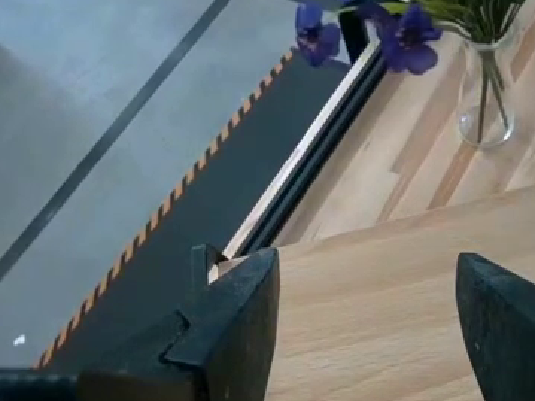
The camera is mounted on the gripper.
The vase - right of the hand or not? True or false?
True.
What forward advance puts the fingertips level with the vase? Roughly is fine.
0.39 metres.
